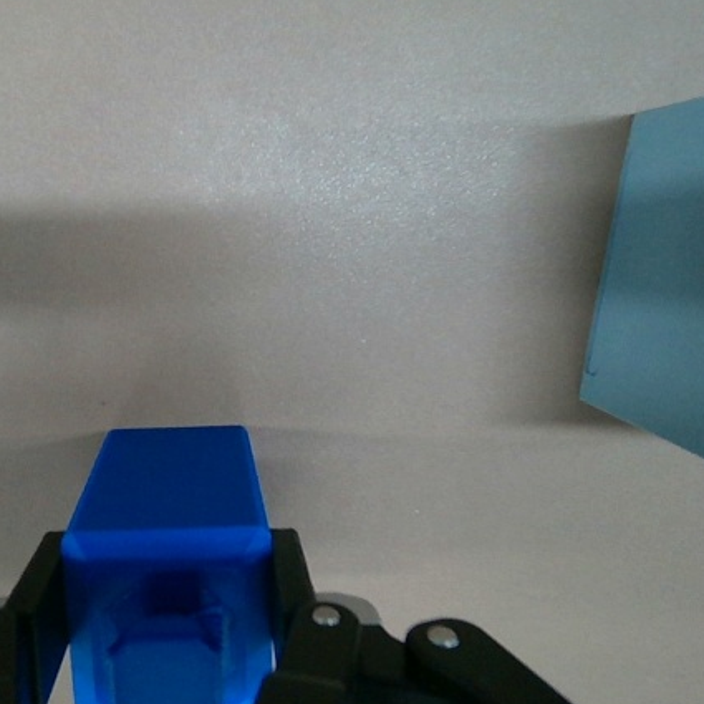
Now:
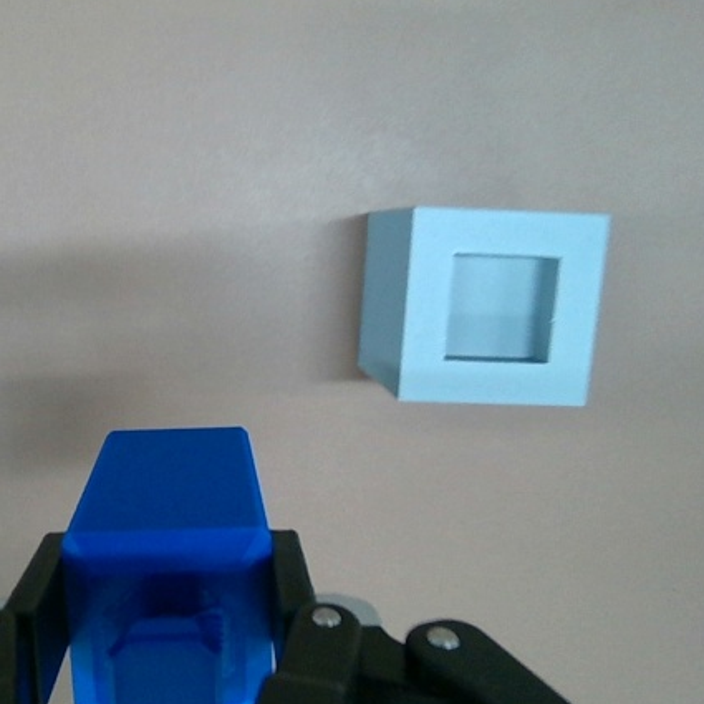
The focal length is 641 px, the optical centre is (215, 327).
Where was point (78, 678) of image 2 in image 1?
on the gripper
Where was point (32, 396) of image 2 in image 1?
out of view
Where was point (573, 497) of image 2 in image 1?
out of view
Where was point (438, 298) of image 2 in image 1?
out of view
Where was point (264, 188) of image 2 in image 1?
[443, 54]
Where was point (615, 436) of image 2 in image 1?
out of view
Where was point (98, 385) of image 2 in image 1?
[106, 410]
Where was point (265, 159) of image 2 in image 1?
out of view
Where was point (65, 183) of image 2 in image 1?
[63, 18]
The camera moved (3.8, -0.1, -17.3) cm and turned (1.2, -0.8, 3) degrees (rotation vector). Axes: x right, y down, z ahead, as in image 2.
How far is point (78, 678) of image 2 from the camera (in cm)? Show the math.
Match in image 1: it moves with the camera, so can't triangulate
Depth ≈ 13.8 cm
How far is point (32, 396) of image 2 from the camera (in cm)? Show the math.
Match in image 1: out of view, so can't triangulate
Depth ≈ 37.5 cm
